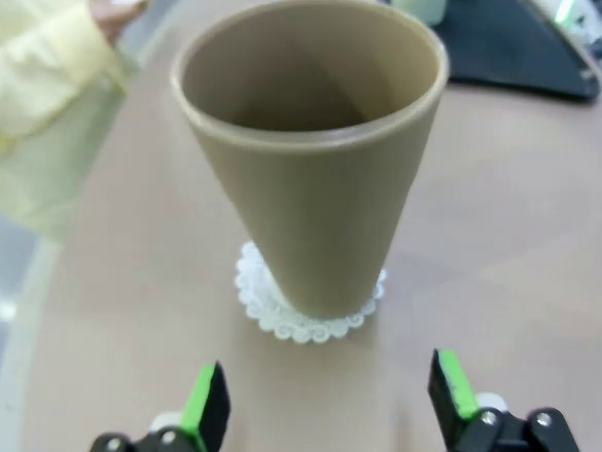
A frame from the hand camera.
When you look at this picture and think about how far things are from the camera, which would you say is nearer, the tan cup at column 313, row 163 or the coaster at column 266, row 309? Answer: the tan cup
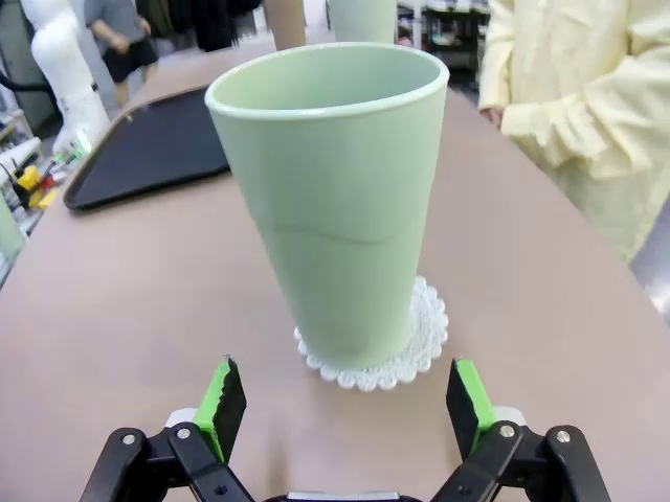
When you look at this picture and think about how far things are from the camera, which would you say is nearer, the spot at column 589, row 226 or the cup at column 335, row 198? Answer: the cup at column 335, row 198
